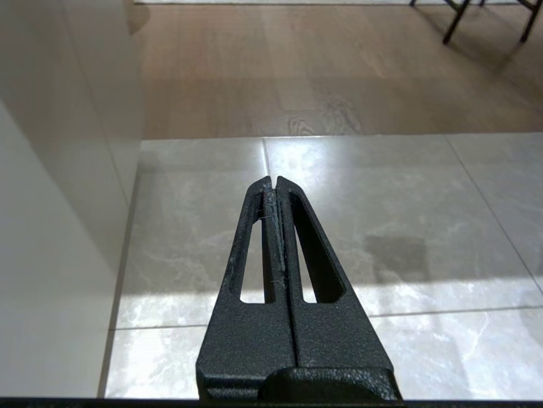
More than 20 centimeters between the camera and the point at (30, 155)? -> Yes
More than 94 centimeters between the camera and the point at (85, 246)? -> No
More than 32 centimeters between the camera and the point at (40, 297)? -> Yes
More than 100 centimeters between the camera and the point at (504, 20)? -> Yes
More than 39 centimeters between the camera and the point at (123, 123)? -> Yes
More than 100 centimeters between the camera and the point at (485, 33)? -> Yes
